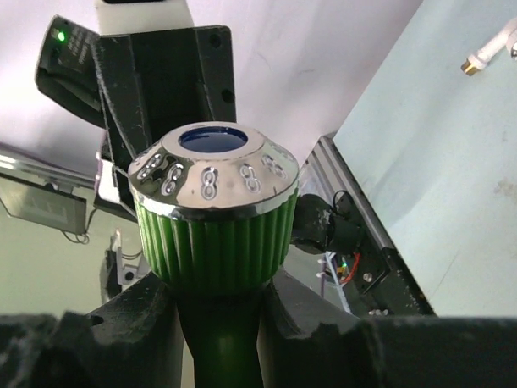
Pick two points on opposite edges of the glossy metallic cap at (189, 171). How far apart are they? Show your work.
True size ≈ 3.6 cm
Edges: (128, 171), (298, 171)
Size in the image = 298 - 128 = 170 px
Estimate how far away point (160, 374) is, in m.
0.077
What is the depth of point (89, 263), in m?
1.390
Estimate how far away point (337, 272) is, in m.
0.676
